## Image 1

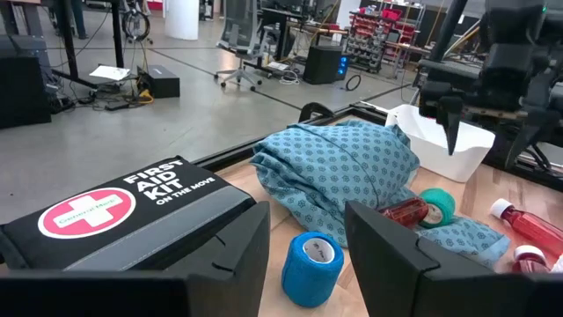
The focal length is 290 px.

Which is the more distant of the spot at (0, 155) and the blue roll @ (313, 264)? spot at (0, 155)
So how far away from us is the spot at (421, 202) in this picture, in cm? 36
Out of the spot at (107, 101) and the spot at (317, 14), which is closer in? spot at (107, 101)
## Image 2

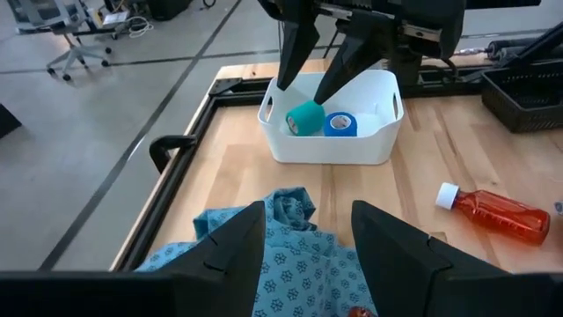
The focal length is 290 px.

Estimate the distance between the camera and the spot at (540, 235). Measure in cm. 28
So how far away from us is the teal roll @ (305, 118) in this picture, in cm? 44
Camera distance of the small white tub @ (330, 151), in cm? 40
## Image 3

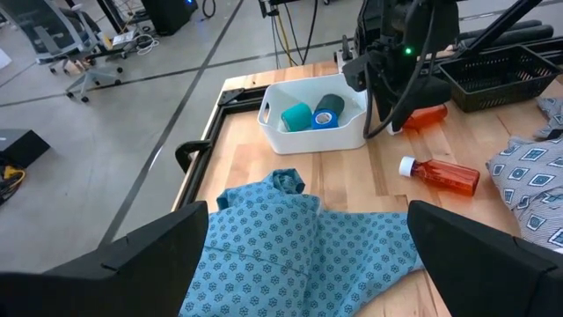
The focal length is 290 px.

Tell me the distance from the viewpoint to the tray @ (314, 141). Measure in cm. 51
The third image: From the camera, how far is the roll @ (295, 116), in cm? 55
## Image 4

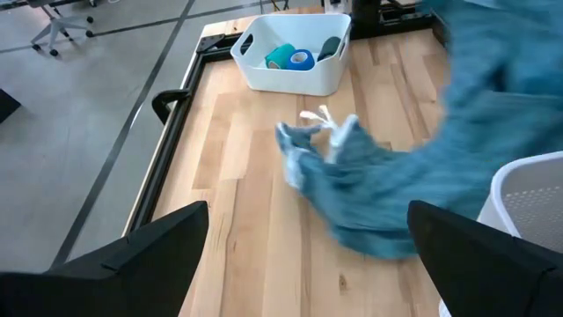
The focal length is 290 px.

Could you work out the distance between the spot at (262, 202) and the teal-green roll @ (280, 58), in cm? 27
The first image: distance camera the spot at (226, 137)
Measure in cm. 245
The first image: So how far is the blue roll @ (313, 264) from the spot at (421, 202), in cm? 20
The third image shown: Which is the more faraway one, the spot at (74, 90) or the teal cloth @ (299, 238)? spot at (74, 90)
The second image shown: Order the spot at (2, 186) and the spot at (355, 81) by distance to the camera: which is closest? spot at (355, 81)
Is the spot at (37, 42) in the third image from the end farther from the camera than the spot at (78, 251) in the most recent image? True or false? True
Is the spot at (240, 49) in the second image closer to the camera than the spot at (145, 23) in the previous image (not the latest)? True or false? True
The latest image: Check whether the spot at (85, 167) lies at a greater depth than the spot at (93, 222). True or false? True
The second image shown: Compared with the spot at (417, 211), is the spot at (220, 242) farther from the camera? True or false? False
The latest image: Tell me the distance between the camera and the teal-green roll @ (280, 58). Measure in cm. 52
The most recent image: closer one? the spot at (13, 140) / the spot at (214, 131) spot at (214, 131)
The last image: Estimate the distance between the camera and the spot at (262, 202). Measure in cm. 40
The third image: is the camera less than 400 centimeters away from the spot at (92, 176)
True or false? True
